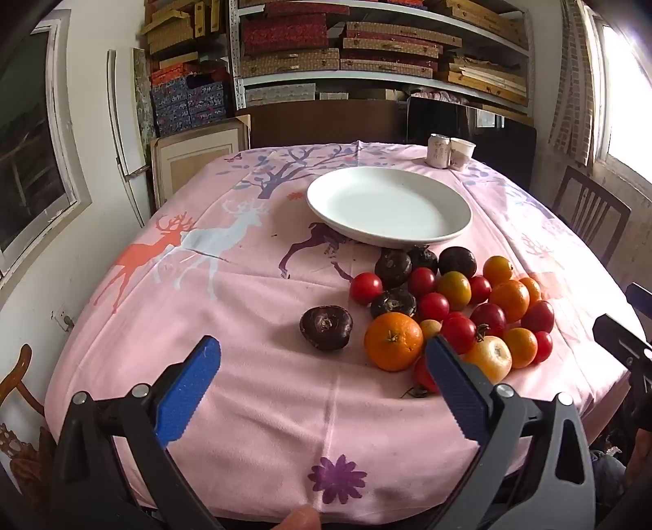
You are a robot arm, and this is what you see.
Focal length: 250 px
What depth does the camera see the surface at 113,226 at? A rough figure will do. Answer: It's about 1005 millimeters away.
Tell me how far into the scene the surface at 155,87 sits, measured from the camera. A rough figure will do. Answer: The camera is 1016 millimeters from the surface at 155,87.
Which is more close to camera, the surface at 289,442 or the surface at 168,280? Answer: The surface at 289,442 is closest.
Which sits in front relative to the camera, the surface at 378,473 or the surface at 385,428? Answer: It's the surface at 378,473.
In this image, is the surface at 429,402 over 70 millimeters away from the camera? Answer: Yes.
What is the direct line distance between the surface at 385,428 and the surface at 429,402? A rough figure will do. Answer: I'd say 39 millimeters.
